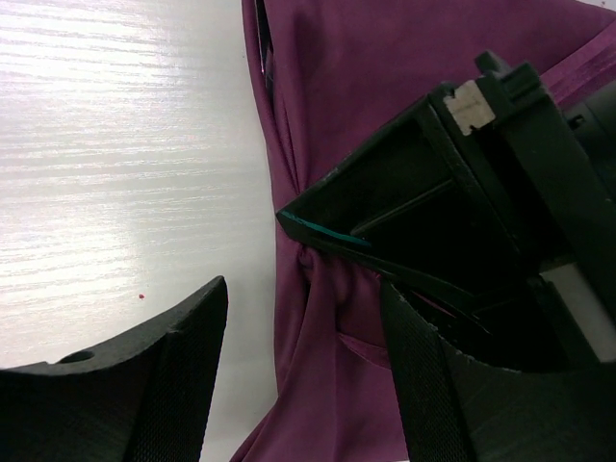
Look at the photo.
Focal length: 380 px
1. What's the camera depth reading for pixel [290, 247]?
16.8 centimetres
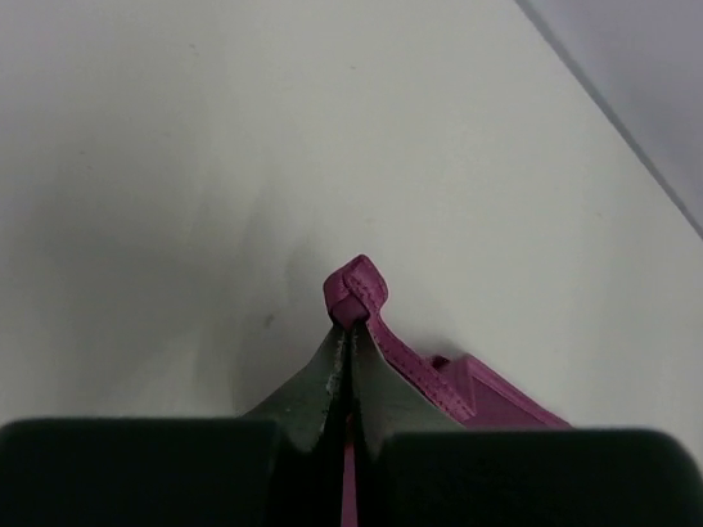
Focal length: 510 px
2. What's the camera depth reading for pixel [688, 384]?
44.5 centimetres
